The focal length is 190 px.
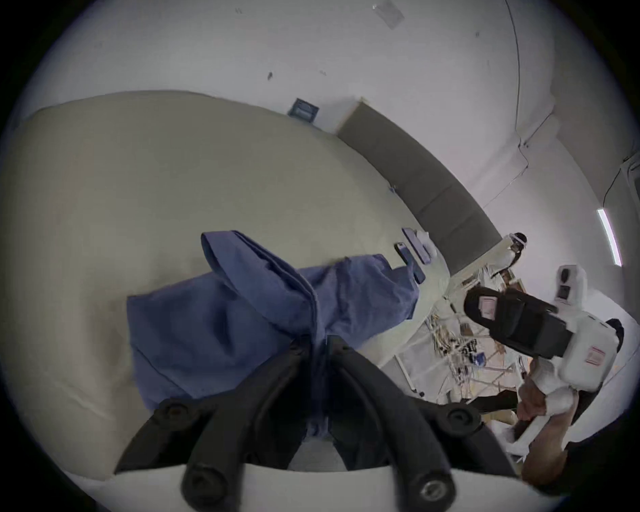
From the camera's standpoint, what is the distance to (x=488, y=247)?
23.84 inches

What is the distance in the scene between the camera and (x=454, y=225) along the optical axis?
70.2cm

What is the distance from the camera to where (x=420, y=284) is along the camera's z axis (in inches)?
21.45

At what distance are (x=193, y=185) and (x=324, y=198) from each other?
1.032 ft

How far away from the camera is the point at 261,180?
0.390 meters

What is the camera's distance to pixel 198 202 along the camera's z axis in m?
0.264

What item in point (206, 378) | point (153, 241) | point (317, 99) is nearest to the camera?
point (206, 378)

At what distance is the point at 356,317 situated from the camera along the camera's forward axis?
0.271 m

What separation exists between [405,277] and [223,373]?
1.070 ft

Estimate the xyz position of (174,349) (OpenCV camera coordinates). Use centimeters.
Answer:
(-13.4, 8.5, 13.0)

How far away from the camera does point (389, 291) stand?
31.3 cm

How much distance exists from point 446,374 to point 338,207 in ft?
5.517

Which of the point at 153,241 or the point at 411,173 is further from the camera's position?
the point at 411,173

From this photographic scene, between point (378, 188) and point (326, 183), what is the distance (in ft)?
1.125

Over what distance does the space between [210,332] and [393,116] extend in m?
1.735

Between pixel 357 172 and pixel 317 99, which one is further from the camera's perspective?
pixel 317 99

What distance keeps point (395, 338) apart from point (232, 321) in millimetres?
322

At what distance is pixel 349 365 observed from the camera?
0.077m

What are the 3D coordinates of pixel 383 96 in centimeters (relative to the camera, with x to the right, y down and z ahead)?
(45.2, -116.1, 102.5)

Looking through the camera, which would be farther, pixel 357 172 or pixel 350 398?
pixel 357 172

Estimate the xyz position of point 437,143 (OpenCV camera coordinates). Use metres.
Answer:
(1.212, -1.175, 1.529)

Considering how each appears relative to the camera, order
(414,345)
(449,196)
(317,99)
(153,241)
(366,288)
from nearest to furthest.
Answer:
(153,241), (366,288), (449,196), (317,99), (414,345)

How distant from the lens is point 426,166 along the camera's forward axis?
0.759 meters
